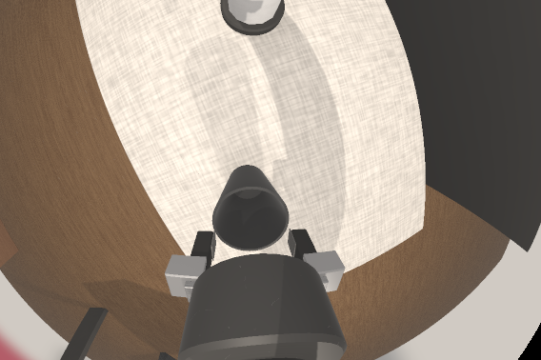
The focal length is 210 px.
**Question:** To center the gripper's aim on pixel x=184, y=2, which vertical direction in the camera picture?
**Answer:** up

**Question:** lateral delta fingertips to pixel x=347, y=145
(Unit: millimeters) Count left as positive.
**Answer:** -161

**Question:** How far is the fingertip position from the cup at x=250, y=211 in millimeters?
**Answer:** 127

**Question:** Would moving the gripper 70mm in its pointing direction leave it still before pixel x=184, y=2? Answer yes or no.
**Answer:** Yes

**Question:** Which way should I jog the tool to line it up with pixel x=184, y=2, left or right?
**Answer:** left

